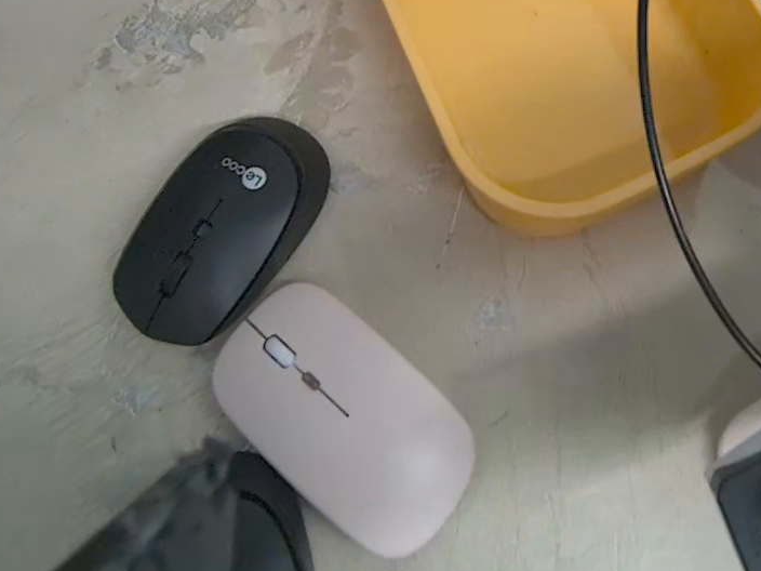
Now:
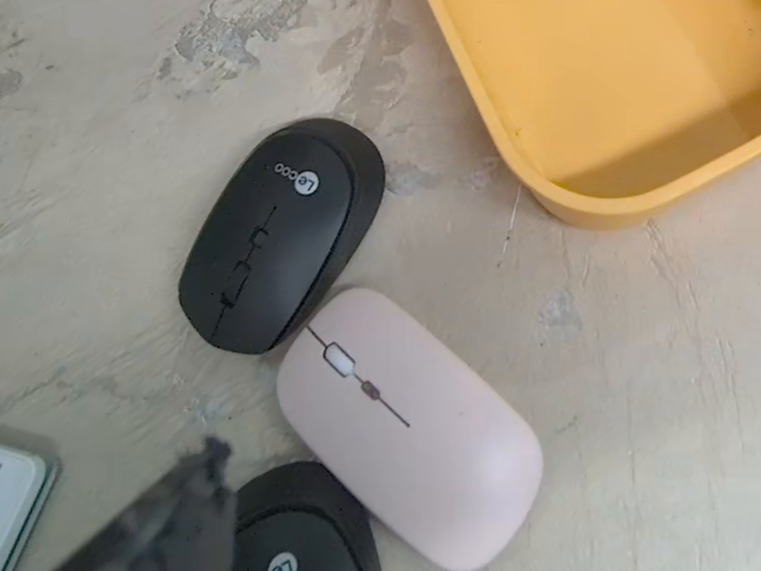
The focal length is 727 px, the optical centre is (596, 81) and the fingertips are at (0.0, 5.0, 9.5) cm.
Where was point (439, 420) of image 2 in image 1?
[377, 411]
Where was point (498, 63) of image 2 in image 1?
[449, 74]
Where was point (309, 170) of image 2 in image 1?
[257, 166]
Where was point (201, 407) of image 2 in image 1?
[130, 398]
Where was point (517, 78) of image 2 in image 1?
[465, 89]
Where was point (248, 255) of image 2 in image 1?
[189, 247]
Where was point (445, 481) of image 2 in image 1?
[381, 471]
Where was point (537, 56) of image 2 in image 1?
[485, 70]
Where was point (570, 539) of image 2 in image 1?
[496, 526]
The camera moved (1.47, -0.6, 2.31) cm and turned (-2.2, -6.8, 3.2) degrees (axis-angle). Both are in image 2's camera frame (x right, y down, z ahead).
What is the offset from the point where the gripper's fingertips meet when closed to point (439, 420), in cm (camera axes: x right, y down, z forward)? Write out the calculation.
In image 1: (377, 411)
Lens distortion: small
Without the rotation = (377, 411) rotated by (2.2, 6.8, -3.2) degrees = (488, 379)
Parallax in x = 488 − 439 = 49 px
Pixels from centre = 488 − 596 = -108 px
Depth = (focal length × move right − pixels from centre × move ahead) / parallax = (727 × 1.47 − (-108) × 2.31) / 49 = (1068.69 − (-249.48)) / 49 = 1318.17 / 49 = 26.9 cm
Right of the camera ≈ -5.8 cm
Down from the camera ≈ 11.7 cm
Offset = (right, down, depth) − fingertips = (-5.8, 11.7, 26.9) − (0.0, 5.0, 9.5) = (-5.8, 6.7, 17.4) cm
If I closed now, would that point be between the fingertips? no
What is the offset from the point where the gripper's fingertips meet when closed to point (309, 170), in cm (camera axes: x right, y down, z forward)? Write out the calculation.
In image 1: (257, 166)
Lens distortion: small
Without the rotation = (257, 166) rotated by (2.2, 6.8, -3.2) degrees = (362, 150)
Parallax in x = 362 − 309 = 53 px
Pixels from centre = 362 − 596 = -234 px
Depth = (focal length × move right − pixels from centre × move ahead) / parallax = (727 × 1.47 − (-234) × 2.31) / 53 = (1068.69 − (-540.54)) / 53 = 1609.23 / 53 = 30.4 cm
Right of the camera ≈ -12.0 cm
Down from the camera ≈ 3.5 cm
Offset = (right, down, depth) − fingertips = (-12.0, 3.5, 30.4) − (0.0, 5.0, 9.5) = (-12.0, -1.5, 20.9) cm
If I closed now, would that point be between the fingertips? no
